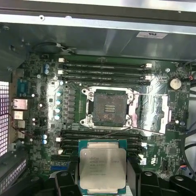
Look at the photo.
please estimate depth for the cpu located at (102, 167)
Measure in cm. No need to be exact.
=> About 14cm.
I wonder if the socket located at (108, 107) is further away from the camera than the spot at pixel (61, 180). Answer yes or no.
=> Yes.
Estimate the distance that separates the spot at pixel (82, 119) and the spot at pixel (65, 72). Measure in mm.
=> About 89mm.
